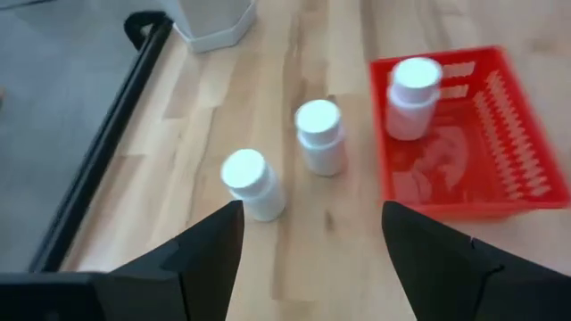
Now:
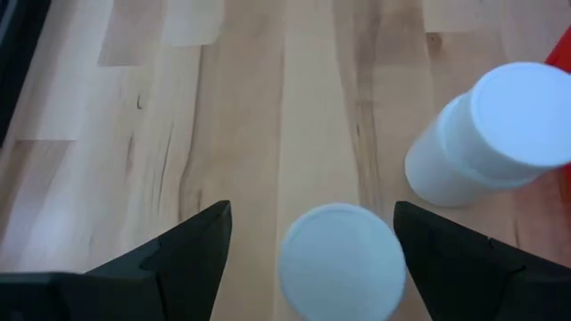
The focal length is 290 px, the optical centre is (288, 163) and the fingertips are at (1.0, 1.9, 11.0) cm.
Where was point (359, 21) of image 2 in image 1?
[295, 89]
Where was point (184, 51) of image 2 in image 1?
[205, 110]
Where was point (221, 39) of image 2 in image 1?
[225, 104]
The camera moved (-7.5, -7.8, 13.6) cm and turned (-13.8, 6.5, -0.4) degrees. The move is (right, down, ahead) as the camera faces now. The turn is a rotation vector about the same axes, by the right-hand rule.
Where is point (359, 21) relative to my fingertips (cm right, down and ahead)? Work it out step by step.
Same point in image 1: (295, 89)
Lens distortion: small
With the camera's turn undone = (295, 89) rotated by (13.8, -6.5, 0.4) degrees = (262, 7)
Shift in x = 262 - 359 = -97 px
Pixels from centre = 262 - 288 = -26 px
Depth = (focal length × move right - pixels from centre × move ahead) / shift = (290 × (-7.5) - (-26) × 13.6) / (-97) = (-2175 - (-353.6)) / (-97) = -1821.4 / (-97) = 18.8 cm
Right of the camera = (x - centre x) × depth / focal length = (359 - 288) × 18.8 / 290 = 4.6 cm
Down from the camera = (y - centre y) × depth / focal length = (21 - 163) × 18.8 / 290 = -9.2 cm
Offset = (right, down, depth) - fingertips = (4.6, -9.2, 18.8) - (1.0, 1.9, 11.0) = (3.6, -11.1, 7.8) cm
Between the fingers? no
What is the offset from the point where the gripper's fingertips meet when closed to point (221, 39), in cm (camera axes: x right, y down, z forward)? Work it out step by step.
Same point in image 1: (225, 104)
Lens distortion: small
With the camera's turn undone = (225, 104) rotated by (13.8, -6.5, 0.4) degrees = (183, 22)
Shift in x = 183 - 221 = -38 px
Pixels from centre = 183 - 288 = -105 px
Depth = (focal length × move right - pixels from centre × move ahead) / shift = (290 × (-7.5) - (-105) × 13.6) / (-38) = (-2175 - (-1428)) / (-38) = -747 / (-38) = 19.7 cm
Right of the camera = (x - centre x) × depth / focal length = (221 - 288) × 19.7 / 290 = -4.6 cm
Down from the camera = (y - centre y) × depth / focal length = (39 - 163) × 19.7 / 290 = -8.4 cm
Offset = (right, down, depth) - fingertips = (-4.6, -8.4, 19.7) - (1.0, 1.9, 11.0) = (-5.6, -10.3, 8.7) cm
Between the fingers? no
